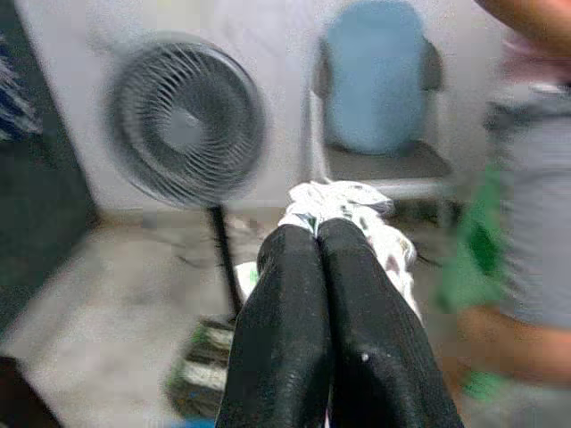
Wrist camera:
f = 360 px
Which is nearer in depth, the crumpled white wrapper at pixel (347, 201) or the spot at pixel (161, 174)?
The crumpled white wrapper at pixel (347, 201)
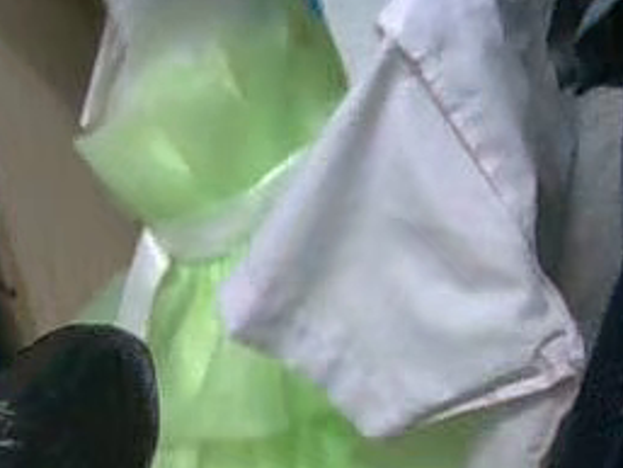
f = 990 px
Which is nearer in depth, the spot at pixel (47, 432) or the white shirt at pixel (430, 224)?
The spot at pixel (47, 432)
